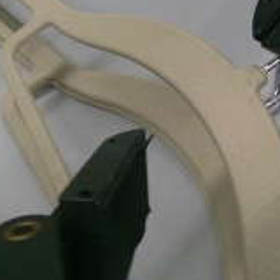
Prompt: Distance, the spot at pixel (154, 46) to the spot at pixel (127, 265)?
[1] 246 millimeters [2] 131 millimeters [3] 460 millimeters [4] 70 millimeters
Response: 4

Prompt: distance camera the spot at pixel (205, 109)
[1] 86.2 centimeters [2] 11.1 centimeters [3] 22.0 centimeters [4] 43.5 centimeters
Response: 2

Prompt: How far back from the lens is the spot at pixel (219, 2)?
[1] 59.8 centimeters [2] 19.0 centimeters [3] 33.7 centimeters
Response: 2

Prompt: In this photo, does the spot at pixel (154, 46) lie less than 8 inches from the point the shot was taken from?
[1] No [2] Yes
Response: 2

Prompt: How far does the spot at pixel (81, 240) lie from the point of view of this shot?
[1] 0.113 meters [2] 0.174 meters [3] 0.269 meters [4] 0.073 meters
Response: 4

